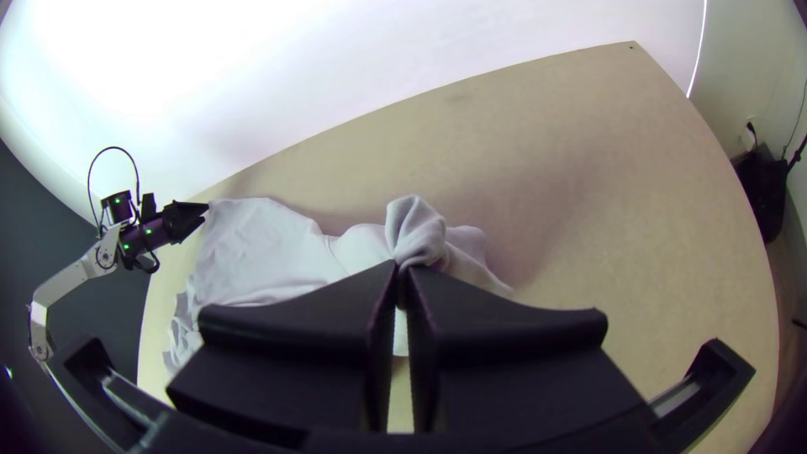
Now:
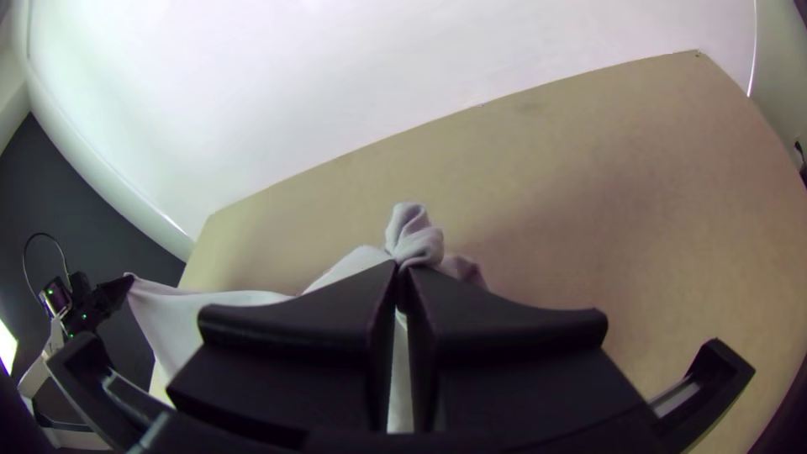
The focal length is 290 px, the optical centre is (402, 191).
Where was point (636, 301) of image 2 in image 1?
[553, 268]
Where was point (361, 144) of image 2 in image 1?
[312, 132]
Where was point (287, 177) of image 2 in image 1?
[245, 166]
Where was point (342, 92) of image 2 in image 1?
[294, 87]
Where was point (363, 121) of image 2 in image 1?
[314, 112]
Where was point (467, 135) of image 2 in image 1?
[407, 124]
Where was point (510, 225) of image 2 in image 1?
[443, 205]
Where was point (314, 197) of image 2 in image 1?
[273, 185]
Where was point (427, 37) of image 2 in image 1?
[371, 35]
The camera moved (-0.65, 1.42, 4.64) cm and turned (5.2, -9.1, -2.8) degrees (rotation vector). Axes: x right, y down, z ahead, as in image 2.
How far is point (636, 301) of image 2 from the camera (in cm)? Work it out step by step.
Match in image 1: (553, 268)
Lens distortion: too large to triangulate
Depth ≈ 14.3 cm
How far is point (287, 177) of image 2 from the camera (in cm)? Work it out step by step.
Match in image 1: (245, 166)
Lens distortion: too large to triangulate
Depth ≈ 57.9 cm
